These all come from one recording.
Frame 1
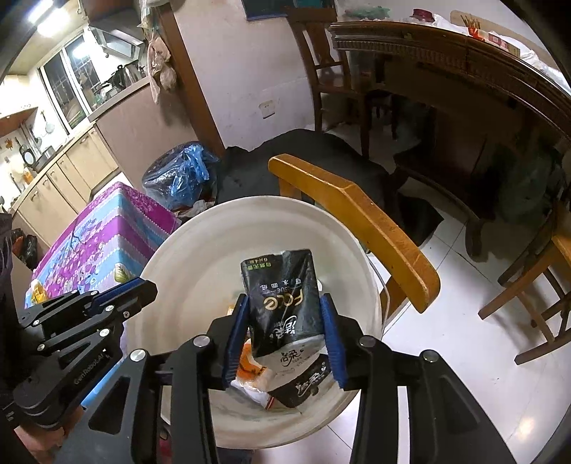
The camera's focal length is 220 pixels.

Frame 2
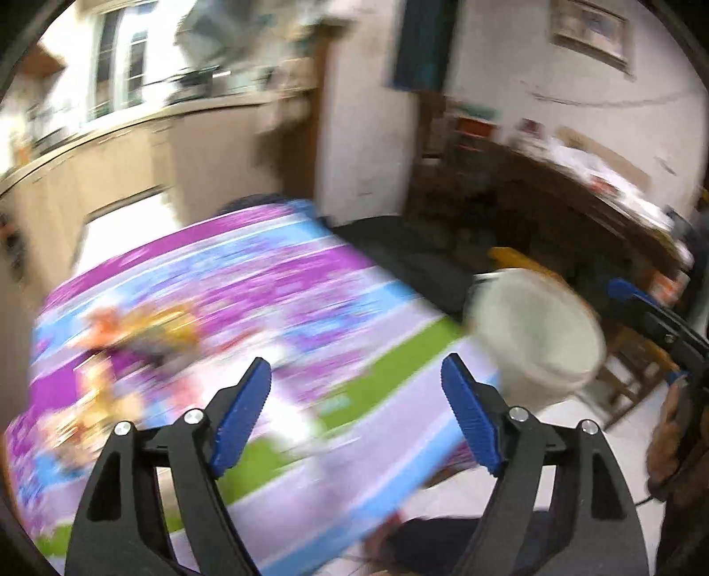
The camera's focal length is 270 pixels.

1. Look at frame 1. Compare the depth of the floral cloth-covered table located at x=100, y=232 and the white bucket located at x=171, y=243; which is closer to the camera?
The white bucket is closer.
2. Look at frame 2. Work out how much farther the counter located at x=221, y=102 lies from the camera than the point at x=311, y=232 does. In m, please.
0.340 metres, approximately.
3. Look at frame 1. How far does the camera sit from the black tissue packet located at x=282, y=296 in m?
Close to 0.117 metres.
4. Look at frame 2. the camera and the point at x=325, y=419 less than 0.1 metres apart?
no
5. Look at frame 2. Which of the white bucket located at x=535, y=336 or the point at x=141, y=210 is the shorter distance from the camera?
The closer one is the white bucket located at x=535, y=336.
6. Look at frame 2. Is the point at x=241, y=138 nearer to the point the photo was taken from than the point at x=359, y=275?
no
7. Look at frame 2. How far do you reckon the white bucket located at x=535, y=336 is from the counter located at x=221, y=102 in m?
The distance is about 1.378 metres.
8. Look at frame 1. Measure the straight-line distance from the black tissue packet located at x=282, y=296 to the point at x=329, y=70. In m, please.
Around 1.526 metres, point to point.
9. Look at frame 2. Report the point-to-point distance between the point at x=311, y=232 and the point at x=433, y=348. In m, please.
Straight line: 0.316 metres.
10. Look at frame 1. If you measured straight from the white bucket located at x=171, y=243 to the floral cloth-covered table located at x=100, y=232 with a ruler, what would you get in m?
approx 0.288 metres
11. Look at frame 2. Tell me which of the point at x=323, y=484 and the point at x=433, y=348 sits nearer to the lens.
The closer one is the point at x=323, y=484.
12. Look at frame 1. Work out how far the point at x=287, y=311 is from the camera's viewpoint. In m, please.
0.114 metres from the camera.
